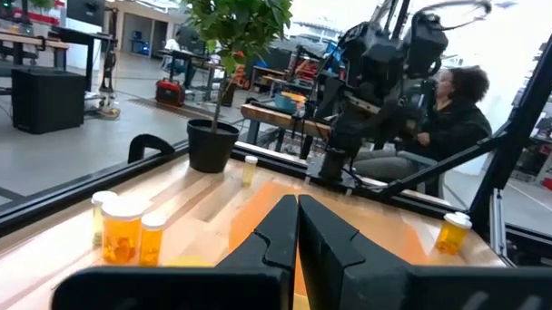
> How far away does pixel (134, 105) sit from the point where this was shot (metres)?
Approx. 4.764 metres
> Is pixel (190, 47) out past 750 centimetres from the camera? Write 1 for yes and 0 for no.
0
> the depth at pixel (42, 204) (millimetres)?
Approx. 391 millimetres
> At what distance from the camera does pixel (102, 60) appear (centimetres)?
Approx. 406.0 centimetres
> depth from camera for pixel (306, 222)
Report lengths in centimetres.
Approx. 8.6 centimetres
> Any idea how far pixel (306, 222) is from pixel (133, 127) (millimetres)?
Approx. 4002 millimetres
